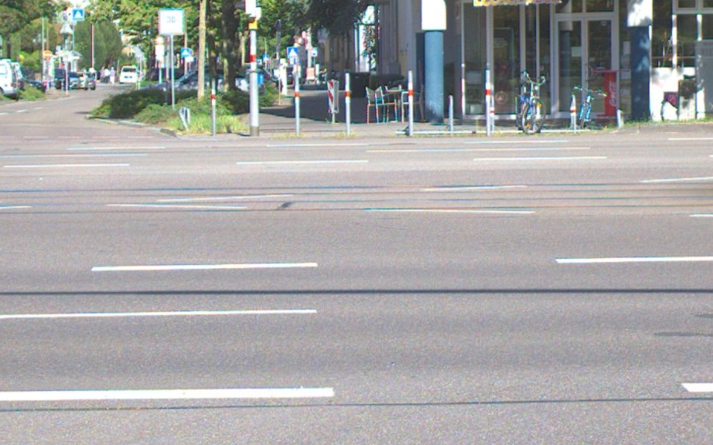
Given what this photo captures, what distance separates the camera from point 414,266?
17.3 m

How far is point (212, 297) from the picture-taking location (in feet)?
50.4

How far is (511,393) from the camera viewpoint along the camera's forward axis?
1109 cm

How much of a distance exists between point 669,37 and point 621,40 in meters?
6.96

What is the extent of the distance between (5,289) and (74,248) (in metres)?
2.88

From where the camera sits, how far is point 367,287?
1584cm

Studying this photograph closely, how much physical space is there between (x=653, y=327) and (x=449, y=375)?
2.01 m

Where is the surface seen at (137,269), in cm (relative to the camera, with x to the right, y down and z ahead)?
(-142, 30, 1715)

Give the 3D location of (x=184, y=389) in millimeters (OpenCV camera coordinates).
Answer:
(-733, 708, 11373)

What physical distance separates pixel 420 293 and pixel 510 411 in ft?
15.2

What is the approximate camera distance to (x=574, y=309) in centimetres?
1437

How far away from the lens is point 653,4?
55.1m

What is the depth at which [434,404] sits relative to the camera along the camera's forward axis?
35.7ft

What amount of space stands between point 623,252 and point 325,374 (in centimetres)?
641

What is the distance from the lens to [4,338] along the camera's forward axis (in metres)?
13.4

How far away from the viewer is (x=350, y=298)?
1523 cm

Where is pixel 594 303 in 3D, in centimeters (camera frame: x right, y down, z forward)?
(133, 45, 1476)
